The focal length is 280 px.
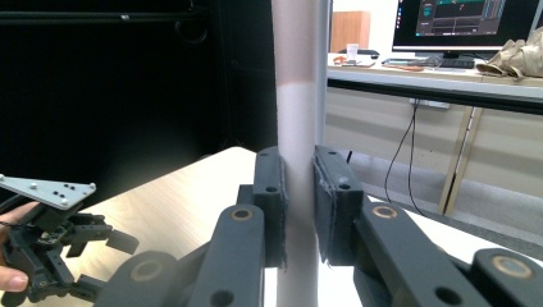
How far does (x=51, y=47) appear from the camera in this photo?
1088mm

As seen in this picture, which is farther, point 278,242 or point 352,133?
point 352,133

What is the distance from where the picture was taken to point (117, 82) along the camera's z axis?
1.292 metres

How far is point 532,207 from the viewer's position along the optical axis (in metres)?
1.554

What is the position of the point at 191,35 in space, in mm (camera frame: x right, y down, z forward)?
(-429, -637, 1495)

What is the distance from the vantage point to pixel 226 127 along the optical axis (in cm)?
176.1

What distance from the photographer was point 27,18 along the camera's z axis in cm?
101.2

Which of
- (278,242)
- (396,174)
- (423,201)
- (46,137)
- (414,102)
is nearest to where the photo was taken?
(278,242)

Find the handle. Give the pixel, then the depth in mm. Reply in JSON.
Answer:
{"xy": [297, 128], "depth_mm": 91}

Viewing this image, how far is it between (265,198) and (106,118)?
1458 mm

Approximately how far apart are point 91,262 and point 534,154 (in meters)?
1.636

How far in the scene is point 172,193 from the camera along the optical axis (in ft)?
2.001

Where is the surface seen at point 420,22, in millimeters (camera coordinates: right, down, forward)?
(901, -789, 1663)

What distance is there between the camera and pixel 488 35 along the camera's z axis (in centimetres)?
151.2

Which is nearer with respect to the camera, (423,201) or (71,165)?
(71,165)

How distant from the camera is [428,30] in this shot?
1656 mm

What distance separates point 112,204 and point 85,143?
2.827ft

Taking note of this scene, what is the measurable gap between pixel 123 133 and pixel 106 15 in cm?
52.8
